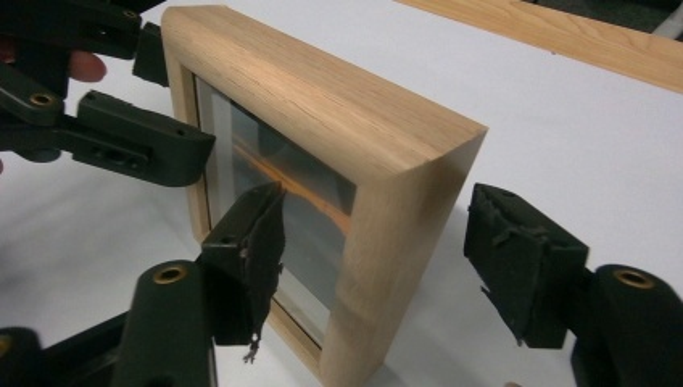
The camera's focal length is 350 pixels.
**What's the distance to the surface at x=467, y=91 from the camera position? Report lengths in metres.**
about 0.253 metres

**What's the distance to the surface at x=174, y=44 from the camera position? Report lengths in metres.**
about 0.106 metres

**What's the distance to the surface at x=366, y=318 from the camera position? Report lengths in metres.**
about 0.092 metres

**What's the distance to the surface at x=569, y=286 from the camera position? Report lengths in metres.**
about 0.067 metres

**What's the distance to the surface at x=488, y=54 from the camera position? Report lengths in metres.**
about 0.274 metres

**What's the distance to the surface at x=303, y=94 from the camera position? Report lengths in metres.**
about 0.083 metres

